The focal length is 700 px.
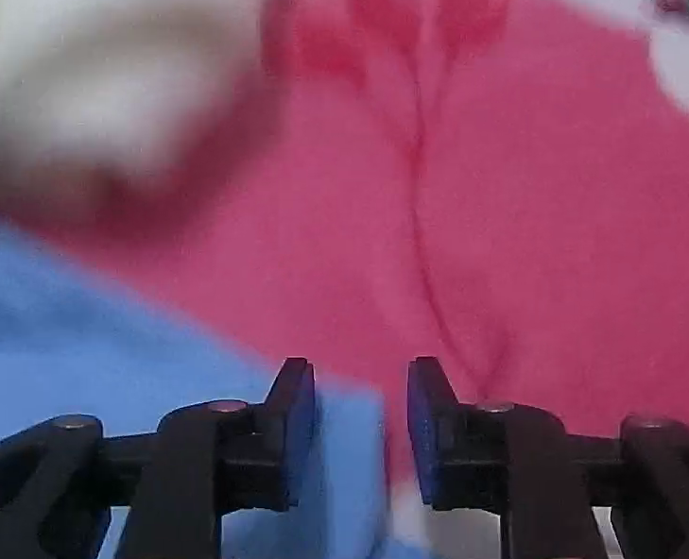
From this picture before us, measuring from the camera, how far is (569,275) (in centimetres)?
20.4

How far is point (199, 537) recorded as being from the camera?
6.8cm

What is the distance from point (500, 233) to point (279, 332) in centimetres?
7.5

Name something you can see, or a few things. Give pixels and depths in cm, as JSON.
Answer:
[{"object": "pink floral bedsheet", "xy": [558, 174], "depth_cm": 22.9}]

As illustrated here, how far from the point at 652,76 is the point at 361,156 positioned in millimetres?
134

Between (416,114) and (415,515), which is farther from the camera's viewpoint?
(416,114)

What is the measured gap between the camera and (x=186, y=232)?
0.689 feet

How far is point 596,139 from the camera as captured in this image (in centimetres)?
24.1

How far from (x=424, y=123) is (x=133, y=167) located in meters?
0.104

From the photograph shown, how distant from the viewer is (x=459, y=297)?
0.199 m

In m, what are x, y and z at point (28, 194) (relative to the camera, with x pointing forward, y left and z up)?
(0.202, 0.098, 0.025)

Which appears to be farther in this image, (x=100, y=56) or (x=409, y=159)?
(x=409, y=159)

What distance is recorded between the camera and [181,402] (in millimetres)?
176

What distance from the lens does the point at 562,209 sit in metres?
0.220

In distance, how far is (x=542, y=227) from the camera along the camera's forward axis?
21.5cm

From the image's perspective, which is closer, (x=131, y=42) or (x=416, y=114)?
(x=131, y=42)

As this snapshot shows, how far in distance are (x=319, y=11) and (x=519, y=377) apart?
0.182 metres

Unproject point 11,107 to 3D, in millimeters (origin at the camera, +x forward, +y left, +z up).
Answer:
(176, 93, 46)
